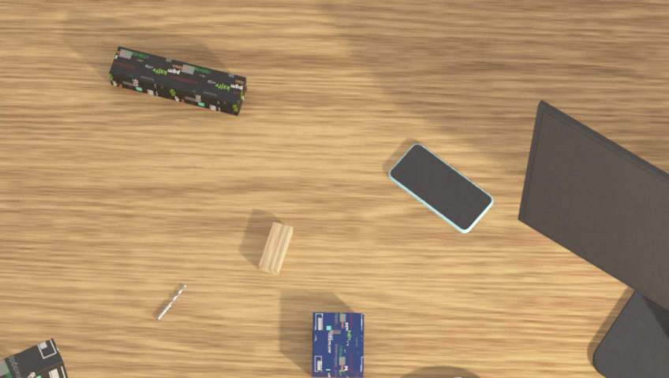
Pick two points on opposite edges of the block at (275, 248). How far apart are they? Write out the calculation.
Actual size: about 7.3 cm
Endpoints: (268, 271), (283, 224)
Size in the image = sqrt((283 - 268)^2 + (271 - 224)^2) = 49 px
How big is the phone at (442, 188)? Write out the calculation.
Actual size: about 14.4 cm
Endpoints: (401, 158), (480, 217)
Size in the image = sqrt((480 - 401)^2 + (217 - 158)^2) = 99 px
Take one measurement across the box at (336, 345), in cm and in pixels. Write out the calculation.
Actual size: about 6.9 cm
Endpoints: (312, 345), (363, 345)
Size in the image = 363 - 312 = 51 px
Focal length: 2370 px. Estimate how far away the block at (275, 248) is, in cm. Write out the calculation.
Depth = focal length * actual size / size in the image = 2370 * 7.3 / 49 = 353.1 cm
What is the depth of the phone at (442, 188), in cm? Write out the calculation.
Depth = focal length * actual size / size in the image = 2370 * 14.4 / 99 = 344.7 cm
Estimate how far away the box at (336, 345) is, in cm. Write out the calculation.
Depth = focal length * actual size / size in the image = 2370 * 6.9 / 51 = 320.6 cm
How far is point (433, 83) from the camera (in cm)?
343.2
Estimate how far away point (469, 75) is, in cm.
343.7
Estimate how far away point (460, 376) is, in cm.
324.4
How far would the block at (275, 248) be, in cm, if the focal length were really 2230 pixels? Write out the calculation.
Depth = focal length * actual size / size in the image = 2230 * 7.3 / 49 = 332.2 cm
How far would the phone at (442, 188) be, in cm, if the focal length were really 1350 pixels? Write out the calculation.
Depth = focal length * actual size / size in the image = 1350 * 14.4 / 99 = 196.4 cm
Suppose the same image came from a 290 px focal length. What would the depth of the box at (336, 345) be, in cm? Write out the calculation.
Depth = focal length * actual size / size in the image = 290 * 6.9 / 51 = 39.2 cm
